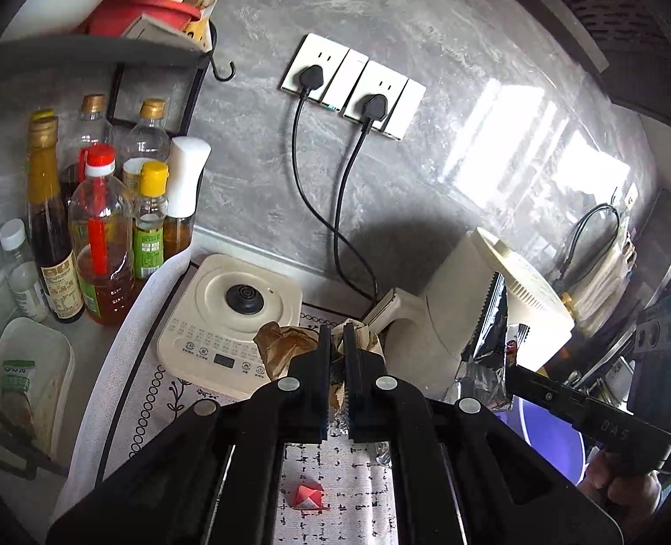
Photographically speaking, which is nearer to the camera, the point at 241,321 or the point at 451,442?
the point at 451,442

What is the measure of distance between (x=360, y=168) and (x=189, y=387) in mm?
365

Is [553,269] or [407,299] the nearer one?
[407,299]

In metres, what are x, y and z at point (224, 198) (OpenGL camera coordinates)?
(-0.171, 0.114, -0.381)

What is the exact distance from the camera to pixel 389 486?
0.26 metres

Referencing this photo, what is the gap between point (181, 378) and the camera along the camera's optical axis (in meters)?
0.25

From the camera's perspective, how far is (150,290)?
0.30 metres

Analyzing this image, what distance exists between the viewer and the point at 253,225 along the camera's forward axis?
1.349 ft

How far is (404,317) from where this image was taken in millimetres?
373

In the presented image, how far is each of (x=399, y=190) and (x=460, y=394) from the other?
0.32 metres

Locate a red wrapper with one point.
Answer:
[307, 496]

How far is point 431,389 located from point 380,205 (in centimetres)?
27.9

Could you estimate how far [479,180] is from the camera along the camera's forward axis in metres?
0.37

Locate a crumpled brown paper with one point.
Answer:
(286, 345)

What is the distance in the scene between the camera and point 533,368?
0.922 feet

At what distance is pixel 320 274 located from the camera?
0.46 metres

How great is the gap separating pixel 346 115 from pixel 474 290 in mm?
273

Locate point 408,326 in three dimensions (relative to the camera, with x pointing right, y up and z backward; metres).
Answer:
(0.108, -0.080, -0.386)

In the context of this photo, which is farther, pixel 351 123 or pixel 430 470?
pixel 351 123
